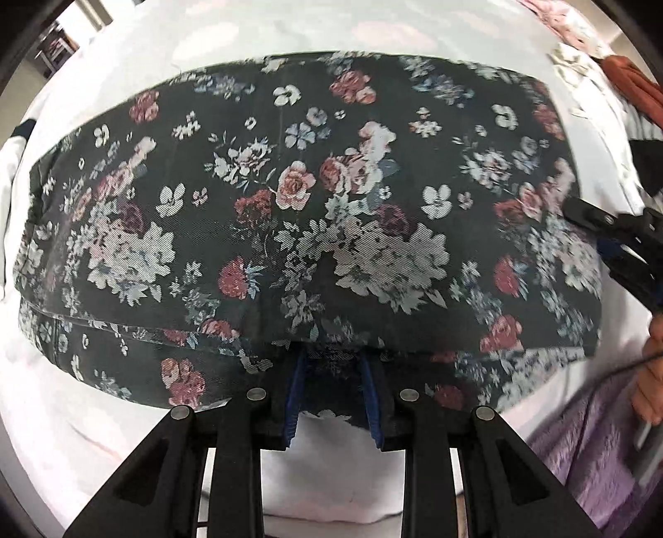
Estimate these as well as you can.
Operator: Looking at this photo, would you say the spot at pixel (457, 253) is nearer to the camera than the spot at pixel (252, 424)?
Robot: no
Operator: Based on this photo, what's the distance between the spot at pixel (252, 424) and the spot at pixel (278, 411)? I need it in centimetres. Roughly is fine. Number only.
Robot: 1
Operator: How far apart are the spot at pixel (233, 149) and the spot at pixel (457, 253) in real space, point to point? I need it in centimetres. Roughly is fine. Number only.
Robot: 12
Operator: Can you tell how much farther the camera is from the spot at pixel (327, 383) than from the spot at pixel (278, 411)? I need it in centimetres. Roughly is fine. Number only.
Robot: 4
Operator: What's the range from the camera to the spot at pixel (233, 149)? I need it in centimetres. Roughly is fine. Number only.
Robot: 11
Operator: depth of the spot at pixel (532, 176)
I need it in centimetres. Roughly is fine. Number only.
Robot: 10
